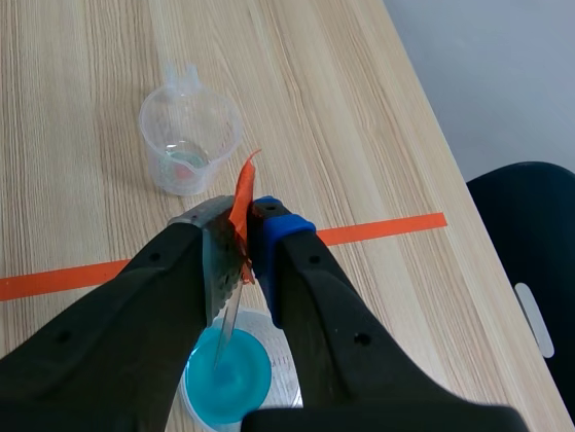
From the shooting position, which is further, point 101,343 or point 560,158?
point 560,158

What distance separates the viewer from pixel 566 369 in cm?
54.4

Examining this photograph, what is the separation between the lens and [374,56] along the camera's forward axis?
0.62 metres

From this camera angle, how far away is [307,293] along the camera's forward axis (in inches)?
3.15

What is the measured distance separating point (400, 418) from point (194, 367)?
13.60 inches

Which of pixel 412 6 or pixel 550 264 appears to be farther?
pixel 412 6

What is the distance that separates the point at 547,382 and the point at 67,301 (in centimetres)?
54.9

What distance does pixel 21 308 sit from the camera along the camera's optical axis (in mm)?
346

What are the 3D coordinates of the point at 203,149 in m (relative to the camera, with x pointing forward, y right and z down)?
(0.462, -0.097, -0.076)

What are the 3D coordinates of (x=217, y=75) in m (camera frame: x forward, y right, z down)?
(0.510, -0.090, -0.180)

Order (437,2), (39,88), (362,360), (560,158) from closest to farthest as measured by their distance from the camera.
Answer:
(362,360) → (39,88) → (437,2) → (560,158)

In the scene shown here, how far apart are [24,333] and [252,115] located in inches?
13.08

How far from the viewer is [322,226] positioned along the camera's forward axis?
0.47 m

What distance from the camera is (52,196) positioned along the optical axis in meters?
0.39

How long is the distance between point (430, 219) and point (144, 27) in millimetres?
446

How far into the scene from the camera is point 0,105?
408 millimetres

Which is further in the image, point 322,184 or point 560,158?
point 560,158

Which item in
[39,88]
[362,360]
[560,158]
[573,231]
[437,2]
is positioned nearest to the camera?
[362,360]

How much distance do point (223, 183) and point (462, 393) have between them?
356 millimetres

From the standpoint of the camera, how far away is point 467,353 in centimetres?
47.3

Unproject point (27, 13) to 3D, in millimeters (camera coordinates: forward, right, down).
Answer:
(457, -305, -237)

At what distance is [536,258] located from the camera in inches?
22.59

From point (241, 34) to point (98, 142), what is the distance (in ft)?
0.83
